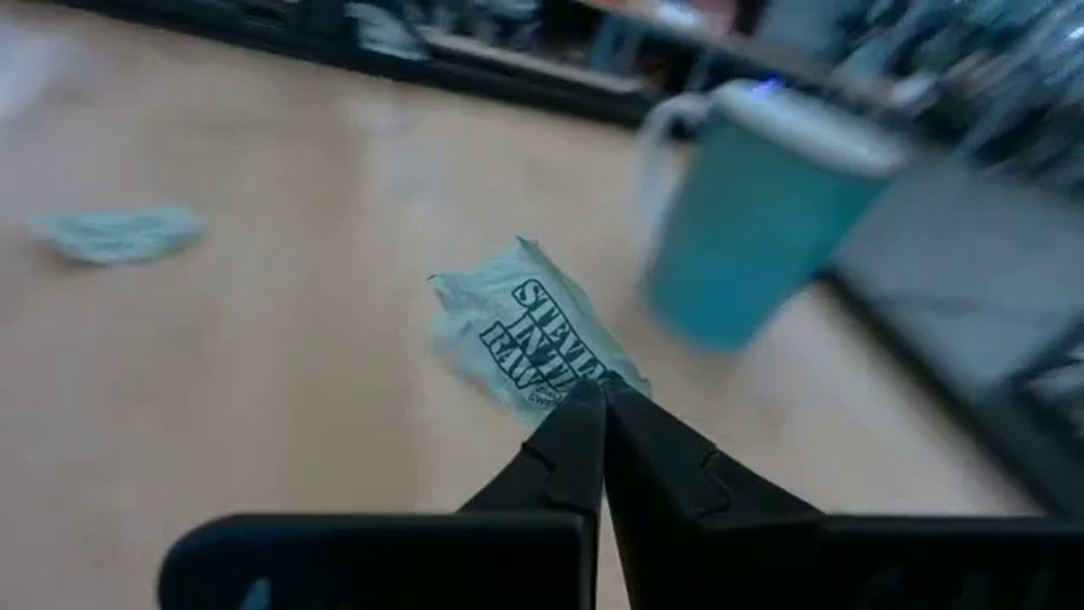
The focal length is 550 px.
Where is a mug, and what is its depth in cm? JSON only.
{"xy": [796, 163], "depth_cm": 23.3}
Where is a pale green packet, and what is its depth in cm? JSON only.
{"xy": [520, 336], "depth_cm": 12.0}
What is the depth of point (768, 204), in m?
0.25
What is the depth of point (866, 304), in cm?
37.3
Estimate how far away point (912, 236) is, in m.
3.28
